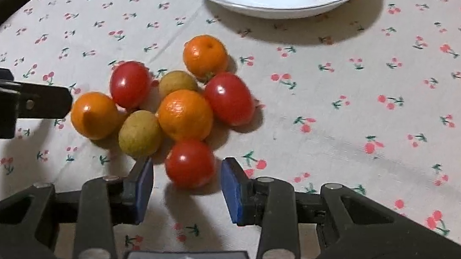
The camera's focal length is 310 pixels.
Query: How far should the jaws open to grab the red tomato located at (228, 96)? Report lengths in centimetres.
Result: Best guess: 2.6 cm.
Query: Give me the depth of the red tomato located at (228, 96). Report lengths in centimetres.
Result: Looks like 19.2 cm.
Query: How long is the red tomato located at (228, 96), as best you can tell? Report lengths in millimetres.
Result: I'd say 36 mm.
